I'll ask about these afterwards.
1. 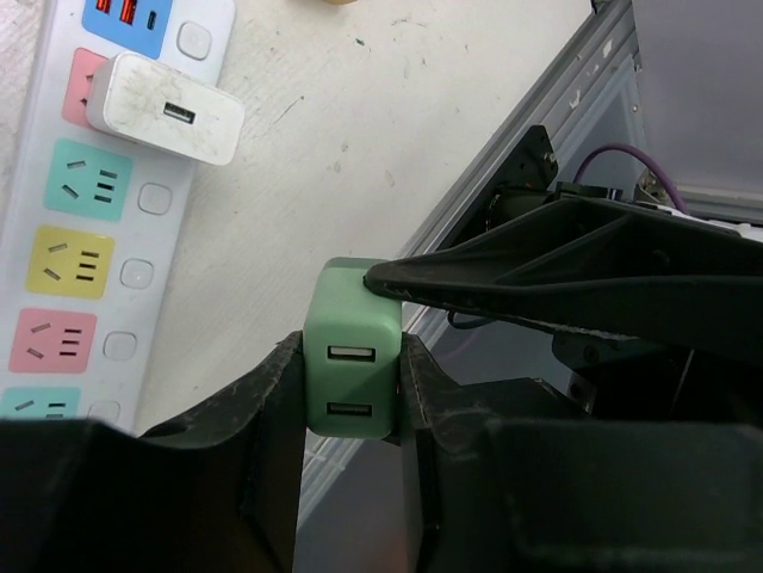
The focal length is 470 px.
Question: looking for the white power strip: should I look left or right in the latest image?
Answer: Left

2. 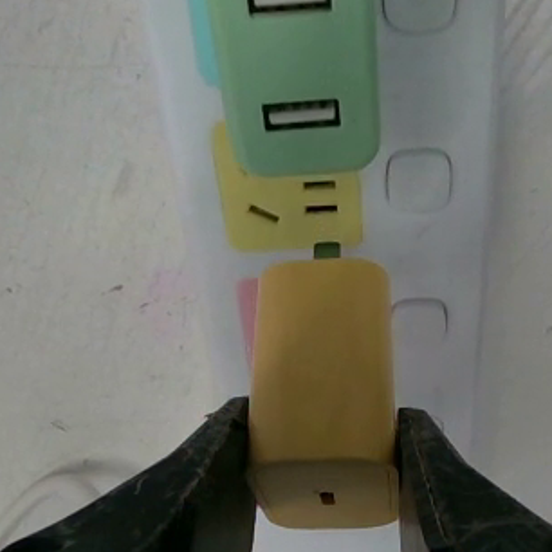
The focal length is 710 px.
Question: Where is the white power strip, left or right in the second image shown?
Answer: Right

